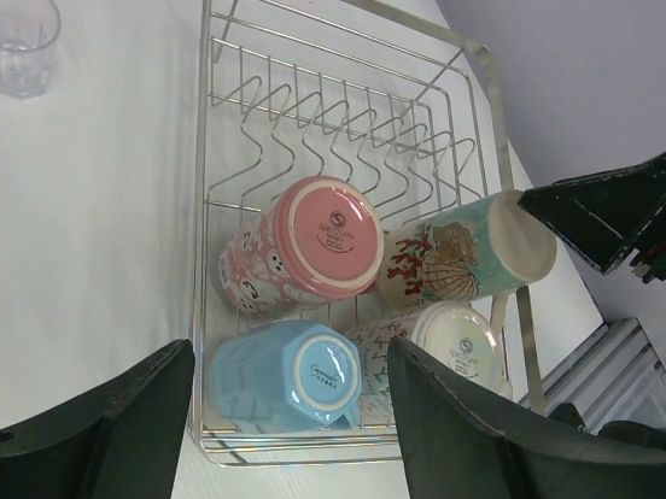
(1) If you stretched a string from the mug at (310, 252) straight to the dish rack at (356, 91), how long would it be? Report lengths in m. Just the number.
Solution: 0.325
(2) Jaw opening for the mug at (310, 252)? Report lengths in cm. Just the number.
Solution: 7.8
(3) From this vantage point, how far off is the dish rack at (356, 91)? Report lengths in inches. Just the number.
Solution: 21.4
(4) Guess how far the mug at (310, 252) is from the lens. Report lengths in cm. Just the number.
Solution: 30.2
